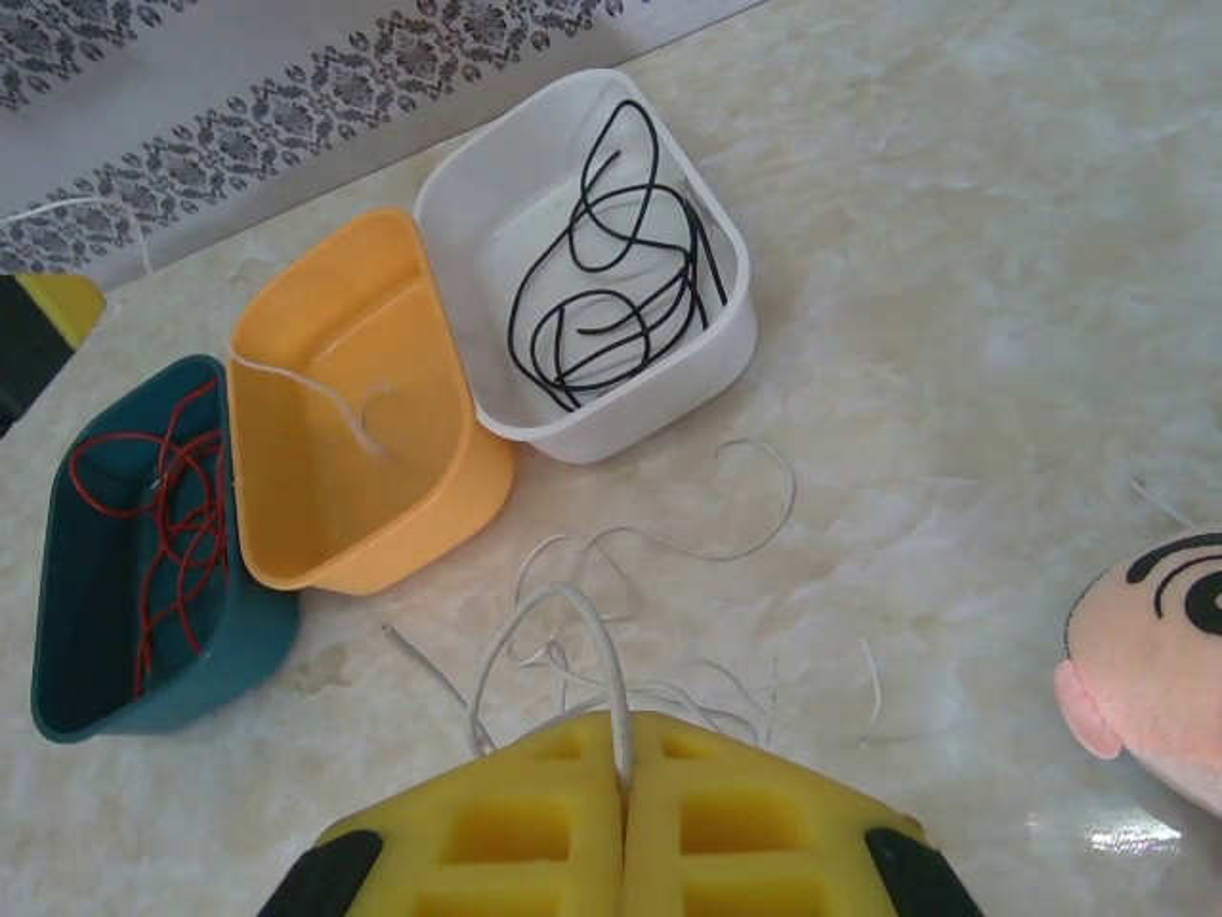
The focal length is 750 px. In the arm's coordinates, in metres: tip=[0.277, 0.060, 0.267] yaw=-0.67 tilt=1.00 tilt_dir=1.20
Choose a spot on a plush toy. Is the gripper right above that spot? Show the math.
Plush toy: pixel (1154, 650)
Spot straight below the gripper: (879, 823)
Error right in the image ≈ 0.095 m
Error up in the image ≈ 0.042 m
Image right, in the arm's axes = (cos(yaw), sin(yaw)) = (cos(-0.67), sin(-0.67)) = (0.784, -0.621)
Image up, in the arm's axes = (-sin(yaw), cos(yaw)) = (0.621, 0.784)
Move = error right × image right + error up × image up = 0.095 × (0.784, -0.621) + 0.042 × (0.621, 0.784) = (0.101, -0.026) m
Goal = tip + move = (0.277, 0.060) + (0.101, -0.026) = (0.378, 0.034) m
Distance to move = √(0.101² + (-0.026)²) = 0.104 m
Lined up (within 0.02 m)? 0.104 ≥ 0.02, so no
